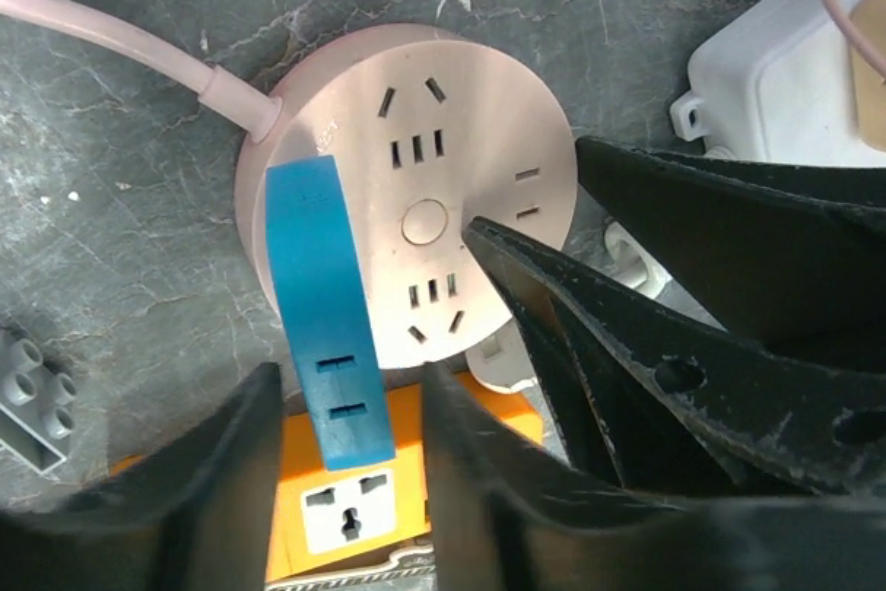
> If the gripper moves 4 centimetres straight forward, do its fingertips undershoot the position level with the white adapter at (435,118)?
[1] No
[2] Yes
[2] Yes
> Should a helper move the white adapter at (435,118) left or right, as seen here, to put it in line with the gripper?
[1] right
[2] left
[2] left
